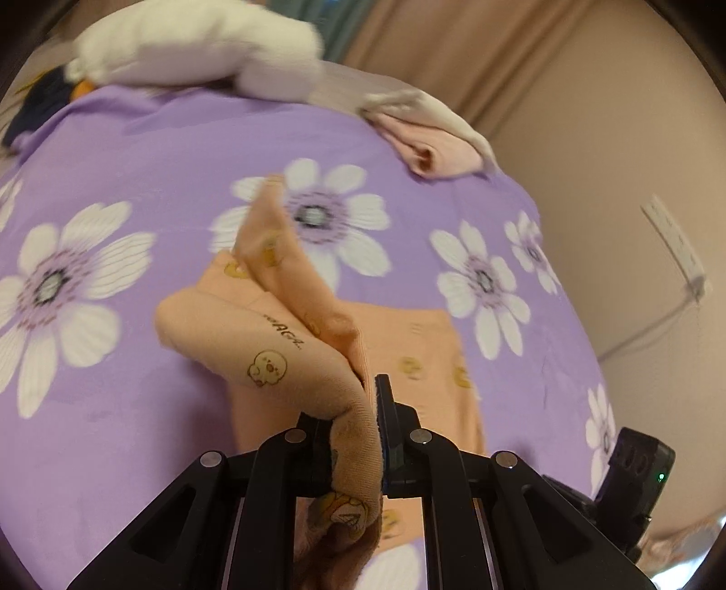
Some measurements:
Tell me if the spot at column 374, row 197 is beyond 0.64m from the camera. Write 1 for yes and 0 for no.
0
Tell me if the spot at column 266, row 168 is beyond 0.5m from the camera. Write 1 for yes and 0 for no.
0
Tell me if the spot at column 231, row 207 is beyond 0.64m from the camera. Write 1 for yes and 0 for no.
0
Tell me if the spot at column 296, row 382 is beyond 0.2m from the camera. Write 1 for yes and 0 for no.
0
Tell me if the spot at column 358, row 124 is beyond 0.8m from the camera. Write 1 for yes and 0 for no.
0
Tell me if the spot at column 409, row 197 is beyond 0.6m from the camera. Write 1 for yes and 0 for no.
0
